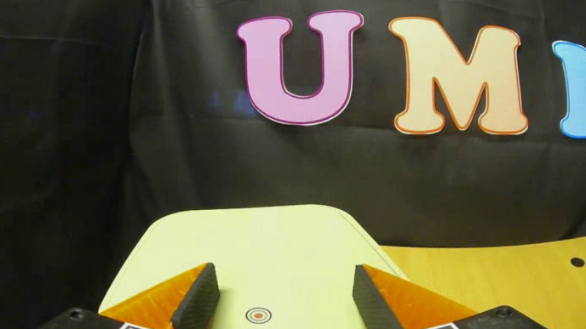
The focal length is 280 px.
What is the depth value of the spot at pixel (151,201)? 77.8 cm
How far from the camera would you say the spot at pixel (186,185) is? 78.1 cm
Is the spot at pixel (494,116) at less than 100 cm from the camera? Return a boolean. True
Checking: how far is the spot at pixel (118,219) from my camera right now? 66.1 cm
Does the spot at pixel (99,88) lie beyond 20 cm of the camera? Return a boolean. True
